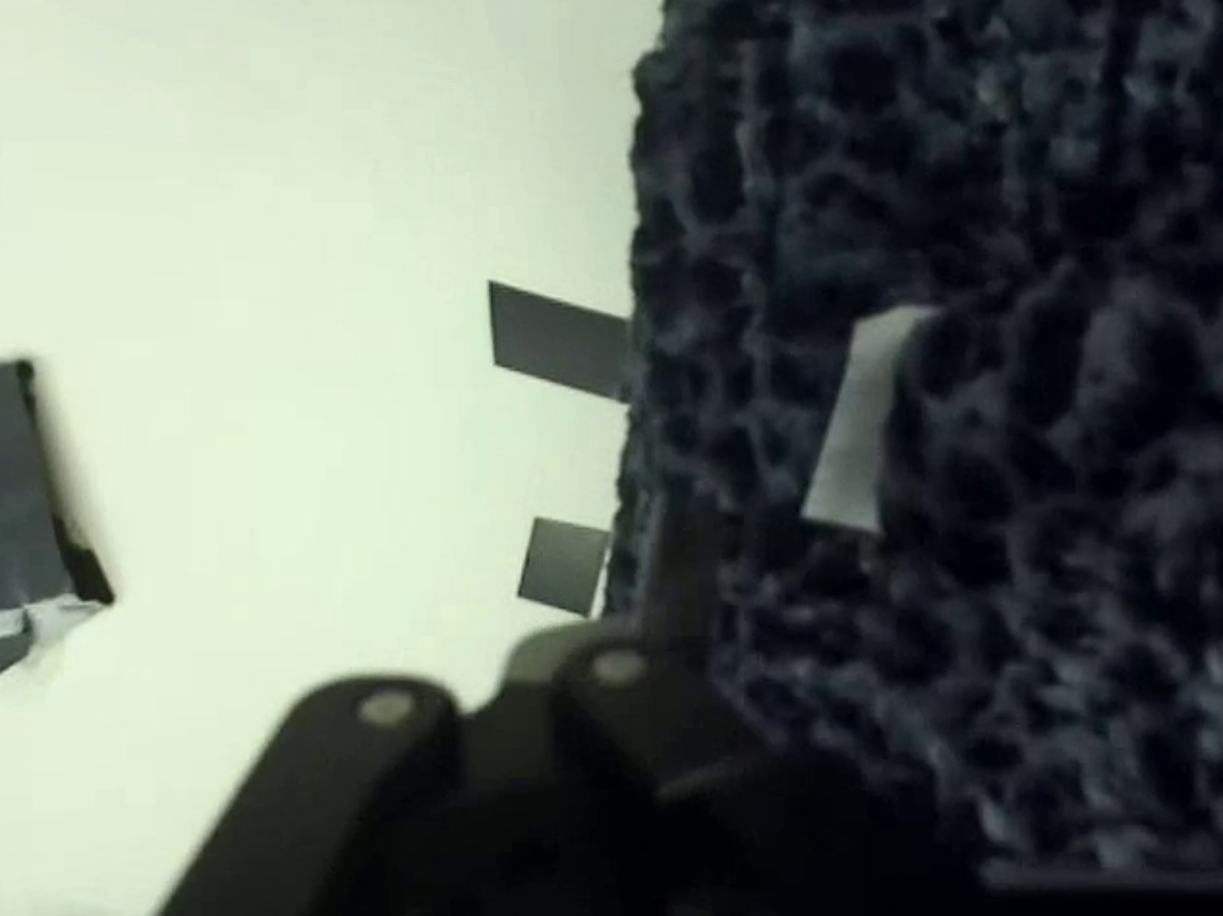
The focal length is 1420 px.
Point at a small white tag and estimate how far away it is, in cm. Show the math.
Pixel: (864, 424)
Opposite edges: (839, 527), (897, 307)
Size in pixels = √((897 − 839)² + (527 − 307)²) = 228 px
Physical size ≈ 2.7 cm
Distance = focal length × physical size ÷ size in pixels = 1420 × 2.7 ÷ 228 = 16.8 cm
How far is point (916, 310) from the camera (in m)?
0.164
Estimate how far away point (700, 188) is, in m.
0.173
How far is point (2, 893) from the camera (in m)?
0.380
